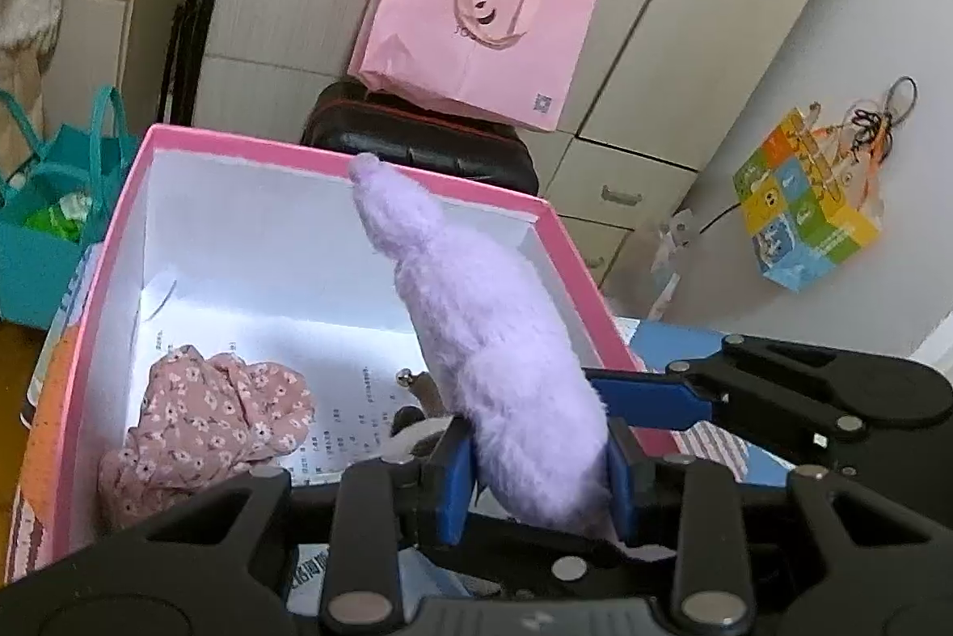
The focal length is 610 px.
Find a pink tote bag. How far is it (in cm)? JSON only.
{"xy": [474, 28], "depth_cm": 80.6}
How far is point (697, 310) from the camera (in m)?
1.290
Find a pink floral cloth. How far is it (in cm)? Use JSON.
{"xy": [218, 415], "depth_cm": 17.8}
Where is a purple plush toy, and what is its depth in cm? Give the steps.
Location: (492, 335)
Edge pixels: (415, 183), (585, 528)
Size in the image = √((585 - 415)² + (528 - 183)²) = 385 px
Actual size ≈ 8.7 cm
Depth = focal length × actual size / size in the image = 610 × 8.7 / 385 = 13.8 cm
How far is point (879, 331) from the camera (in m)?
0.860
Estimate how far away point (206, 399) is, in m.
0.176
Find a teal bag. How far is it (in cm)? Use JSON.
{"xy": [34, 265], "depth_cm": 60.1}
